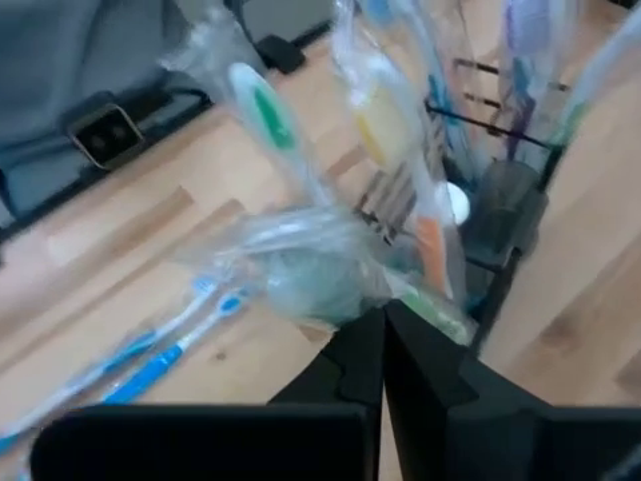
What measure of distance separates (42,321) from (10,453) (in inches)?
3.38

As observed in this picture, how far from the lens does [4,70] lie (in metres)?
0.624

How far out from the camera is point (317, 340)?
0.903 feet

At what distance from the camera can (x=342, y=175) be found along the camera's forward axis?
33.5 cm

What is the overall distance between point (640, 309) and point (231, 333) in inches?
9.98

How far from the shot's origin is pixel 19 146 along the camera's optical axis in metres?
0.674

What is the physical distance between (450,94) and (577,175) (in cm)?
15.3

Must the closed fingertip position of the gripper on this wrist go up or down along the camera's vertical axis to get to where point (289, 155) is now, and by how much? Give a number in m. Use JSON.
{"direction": "up", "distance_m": 0.048}

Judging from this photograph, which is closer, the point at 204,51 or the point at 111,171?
the point at 204,51

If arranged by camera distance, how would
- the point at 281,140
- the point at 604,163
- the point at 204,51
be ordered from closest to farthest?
the point at 204,51 → the point at 281,140 → the point at 604,163

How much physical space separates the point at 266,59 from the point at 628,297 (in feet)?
1.160

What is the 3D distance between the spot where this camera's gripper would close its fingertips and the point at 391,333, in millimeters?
24

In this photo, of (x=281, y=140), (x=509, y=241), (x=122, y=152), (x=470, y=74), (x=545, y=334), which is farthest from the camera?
(x=122, y=152)

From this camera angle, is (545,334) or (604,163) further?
(604,163)

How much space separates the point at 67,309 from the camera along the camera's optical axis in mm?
317

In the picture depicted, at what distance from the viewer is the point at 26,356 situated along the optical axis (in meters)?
0.305

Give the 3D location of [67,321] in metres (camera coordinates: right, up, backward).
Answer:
(-0.179, -0.057, -0.313)

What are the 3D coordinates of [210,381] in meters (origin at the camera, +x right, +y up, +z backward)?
(-0.069, -0.088, -0.274)

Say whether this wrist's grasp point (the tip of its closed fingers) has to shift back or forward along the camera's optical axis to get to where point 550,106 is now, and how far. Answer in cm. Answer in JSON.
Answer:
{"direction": "forward", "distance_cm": 7.3}

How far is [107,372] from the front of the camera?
0.283m

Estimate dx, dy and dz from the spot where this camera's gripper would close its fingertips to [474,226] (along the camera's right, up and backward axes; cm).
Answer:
(5.6, 2.5, -8.9)

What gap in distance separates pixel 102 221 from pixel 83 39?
0.445 m

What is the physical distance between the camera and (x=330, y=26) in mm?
426

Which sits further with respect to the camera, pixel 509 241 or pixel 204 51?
pixel 509 241

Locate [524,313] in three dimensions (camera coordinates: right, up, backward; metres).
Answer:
(0.126, -0.045, -0.260)

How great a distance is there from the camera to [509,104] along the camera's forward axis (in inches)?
7.68

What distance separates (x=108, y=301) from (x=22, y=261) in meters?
0.092
